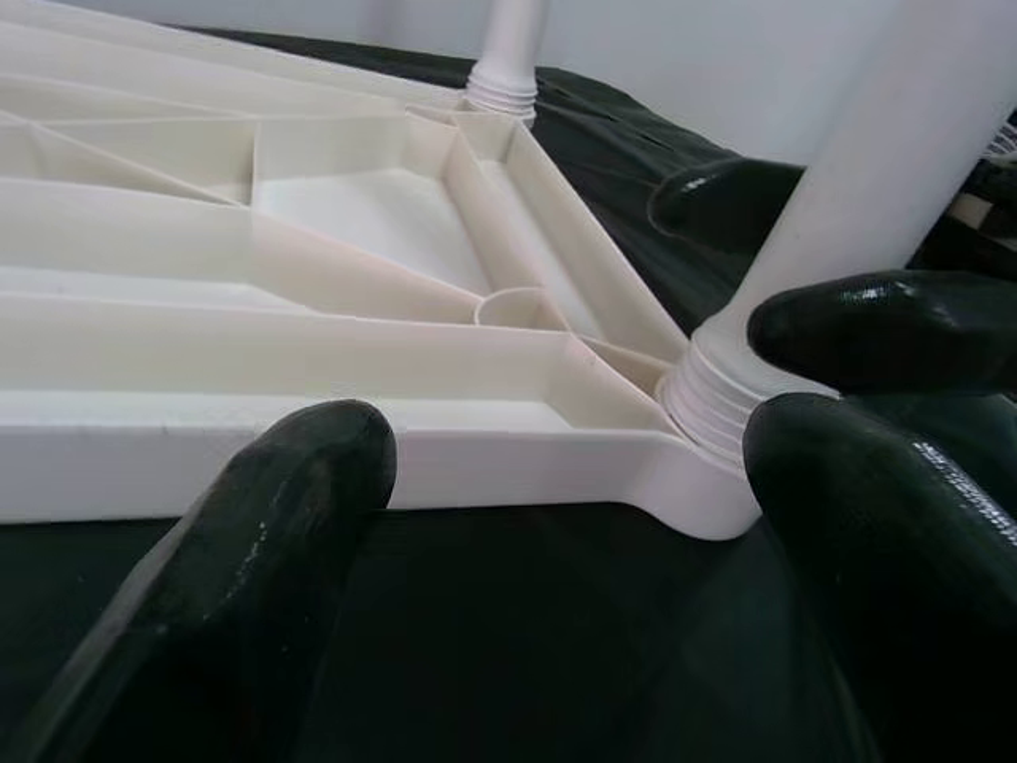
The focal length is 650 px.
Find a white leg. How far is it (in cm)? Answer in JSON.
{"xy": [938, 88], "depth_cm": 14.4}
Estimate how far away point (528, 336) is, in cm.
21.1
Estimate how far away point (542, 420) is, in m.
0.22
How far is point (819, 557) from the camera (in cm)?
7.9
